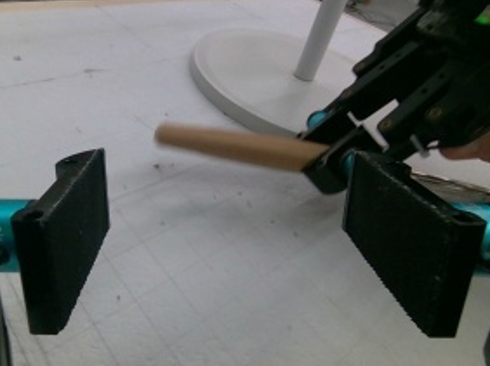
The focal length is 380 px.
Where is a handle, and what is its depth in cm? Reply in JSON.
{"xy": [231, 146], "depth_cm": 21.0}
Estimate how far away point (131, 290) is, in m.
0.167
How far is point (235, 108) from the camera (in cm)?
28.9
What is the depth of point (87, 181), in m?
0.092
